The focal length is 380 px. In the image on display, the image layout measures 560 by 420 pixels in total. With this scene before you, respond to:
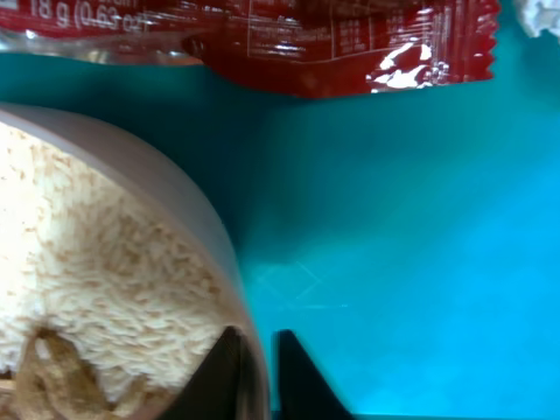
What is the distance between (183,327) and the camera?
0.10 metres

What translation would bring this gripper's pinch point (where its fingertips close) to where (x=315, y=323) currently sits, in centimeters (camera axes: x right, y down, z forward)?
(1.7, 0.3, 2.9)

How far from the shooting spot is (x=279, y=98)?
0.315 feet

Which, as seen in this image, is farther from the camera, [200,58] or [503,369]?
[503,369]

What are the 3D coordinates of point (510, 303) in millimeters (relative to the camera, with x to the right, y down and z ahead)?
(72, 29, 122)

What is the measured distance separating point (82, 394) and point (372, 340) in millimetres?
89

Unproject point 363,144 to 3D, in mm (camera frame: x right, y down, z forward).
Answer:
(22, -17, 101)

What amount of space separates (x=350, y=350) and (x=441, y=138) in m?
0.07

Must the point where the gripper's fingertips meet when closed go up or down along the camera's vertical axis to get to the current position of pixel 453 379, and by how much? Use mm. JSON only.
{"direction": "down", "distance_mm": 25}

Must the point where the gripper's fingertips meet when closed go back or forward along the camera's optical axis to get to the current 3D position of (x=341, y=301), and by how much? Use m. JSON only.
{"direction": "forward", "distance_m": 0.026}

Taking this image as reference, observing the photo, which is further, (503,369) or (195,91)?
(503,369)

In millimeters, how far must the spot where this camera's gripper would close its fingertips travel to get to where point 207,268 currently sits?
23

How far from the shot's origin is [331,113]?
0.319 ft

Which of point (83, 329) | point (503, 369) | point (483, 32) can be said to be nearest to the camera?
point (483, 32)

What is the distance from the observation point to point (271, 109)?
0.10 m

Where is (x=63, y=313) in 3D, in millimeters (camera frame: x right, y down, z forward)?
(-57, 27, 96)

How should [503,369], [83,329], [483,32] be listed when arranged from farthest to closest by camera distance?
[503,369]
[83,329]
[483,32]

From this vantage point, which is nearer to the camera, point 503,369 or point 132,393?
point 132,393

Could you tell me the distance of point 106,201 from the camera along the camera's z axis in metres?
0.09

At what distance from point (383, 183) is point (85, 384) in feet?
0.32

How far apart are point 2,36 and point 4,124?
0.066ft

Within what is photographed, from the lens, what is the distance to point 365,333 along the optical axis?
126mm

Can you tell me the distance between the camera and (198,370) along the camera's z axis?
0.07 m

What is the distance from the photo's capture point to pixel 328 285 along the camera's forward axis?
0.388ft

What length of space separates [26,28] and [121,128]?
0.03 m

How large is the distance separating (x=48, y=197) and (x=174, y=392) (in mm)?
60

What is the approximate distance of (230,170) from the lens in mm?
103
